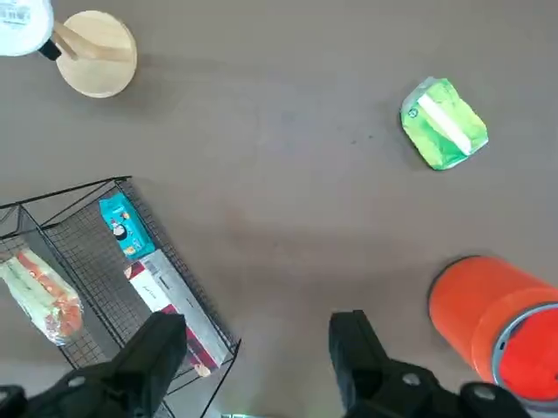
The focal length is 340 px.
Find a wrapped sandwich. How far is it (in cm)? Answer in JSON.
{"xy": [39, 297], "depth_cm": 46.4}
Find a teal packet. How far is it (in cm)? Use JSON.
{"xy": [122, 227], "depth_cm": 61.2}
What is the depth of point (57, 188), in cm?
66.0
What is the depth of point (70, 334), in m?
0.51
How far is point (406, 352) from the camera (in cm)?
67.6
